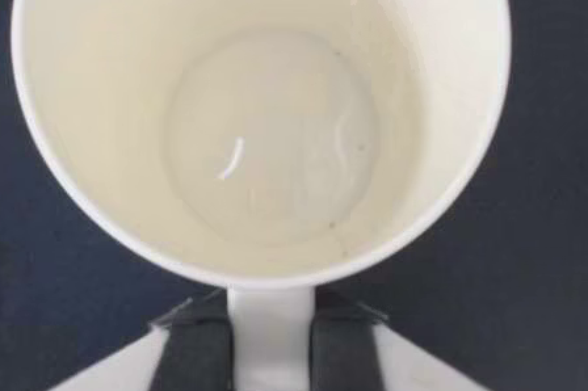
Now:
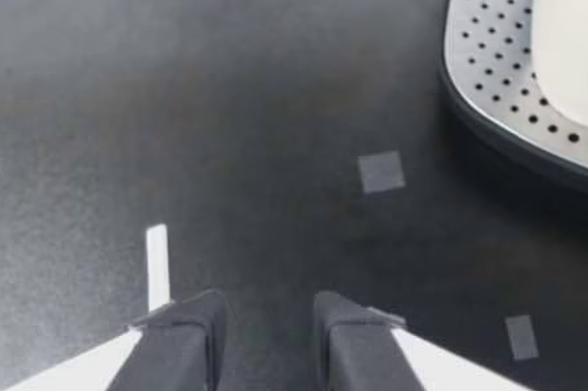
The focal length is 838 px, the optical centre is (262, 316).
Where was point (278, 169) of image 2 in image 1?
out of view
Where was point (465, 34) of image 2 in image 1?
out of view
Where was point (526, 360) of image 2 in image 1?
out of view
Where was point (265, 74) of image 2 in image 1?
out of view
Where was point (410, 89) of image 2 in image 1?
out of view
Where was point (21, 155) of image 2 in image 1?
out of view
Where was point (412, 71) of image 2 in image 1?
out of view
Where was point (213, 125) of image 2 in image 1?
out of view
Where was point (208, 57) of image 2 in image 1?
out of view
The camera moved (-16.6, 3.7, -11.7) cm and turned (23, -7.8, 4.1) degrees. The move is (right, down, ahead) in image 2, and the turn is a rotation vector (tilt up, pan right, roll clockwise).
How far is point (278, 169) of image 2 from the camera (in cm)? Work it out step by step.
Same point in image 1: out of view, so can't triangulate
Estimated depth: about 39.3 cm
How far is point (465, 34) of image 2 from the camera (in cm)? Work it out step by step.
Same point in image 1: out of view, so can't triangulate
Estimated depth: about 36.8 cm
